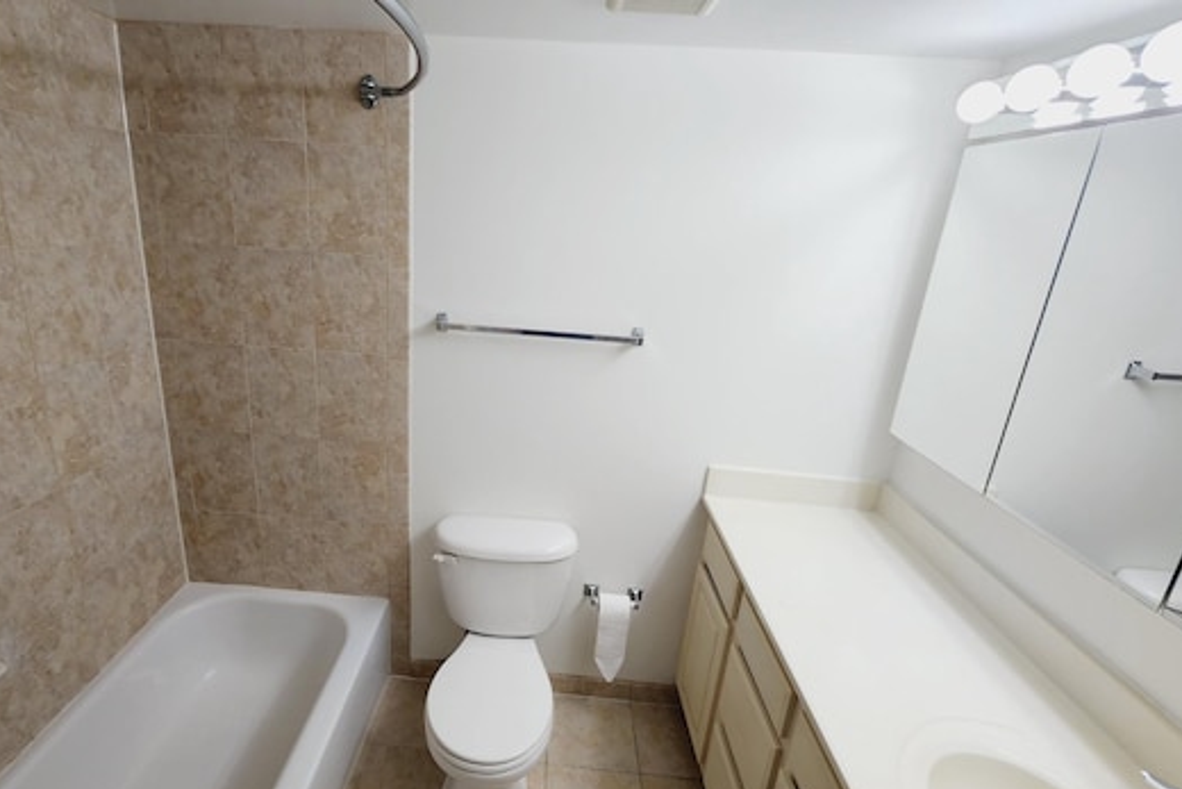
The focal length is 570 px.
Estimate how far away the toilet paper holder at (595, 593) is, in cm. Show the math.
Edges: (582, 593), (643, 599)
Physical size ≈ 20.8 cm
Size in pixels = √((643 − 582)² + (599 − 593)²) = 61 px
Depth = focal length × physical size / size in pixels = 570 × 20.8 / 61 = 194.4 cm
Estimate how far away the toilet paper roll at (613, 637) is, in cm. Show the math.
Edges: (616, 593), (608, 682)
Physical size ≈ 29.7 cm
Size in pixels = √((616 − 608)² + (682 − 593)²) = 89 px
Depth = focal length × physical size / size in pixels = 570 × 29.7 / 89 = 190.2 cm
